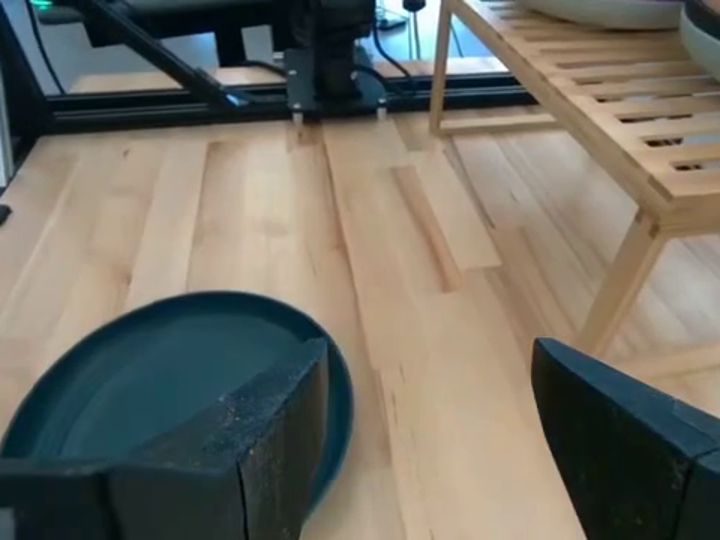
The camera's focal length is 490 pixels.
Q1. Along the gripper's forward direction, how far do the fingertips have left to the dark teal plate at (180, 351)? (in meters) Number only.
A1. 0.206

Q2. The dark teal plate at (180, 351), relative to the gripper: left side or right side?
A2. left

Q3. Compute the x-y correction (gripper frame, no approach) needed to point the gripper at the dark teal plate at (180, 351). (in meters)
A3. 0.158 left and 0.116 down

